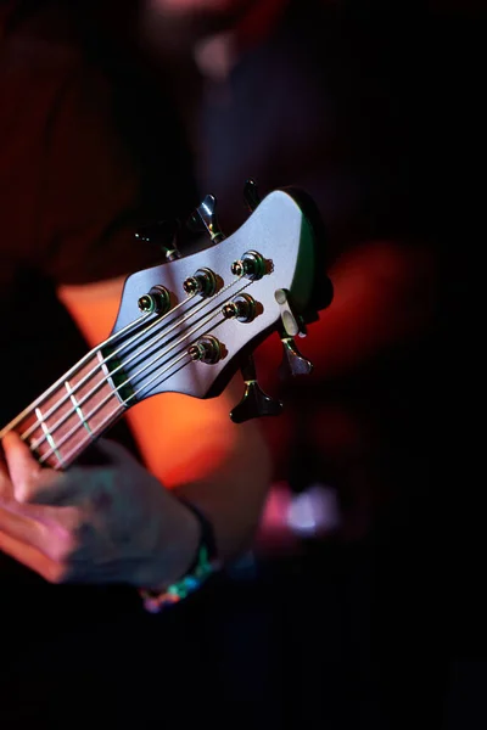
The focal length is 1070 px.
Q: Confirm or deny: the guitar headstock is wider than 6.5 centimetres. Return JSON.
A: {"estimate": true}
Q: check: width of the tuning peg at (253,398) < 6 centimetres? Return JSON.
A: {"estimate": true}
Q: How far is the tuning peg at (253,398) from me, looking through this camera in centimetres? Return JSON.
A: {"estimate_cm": 72.9}
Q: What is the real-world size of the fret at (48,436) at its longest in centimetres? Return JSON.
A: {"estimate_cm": 4.9}
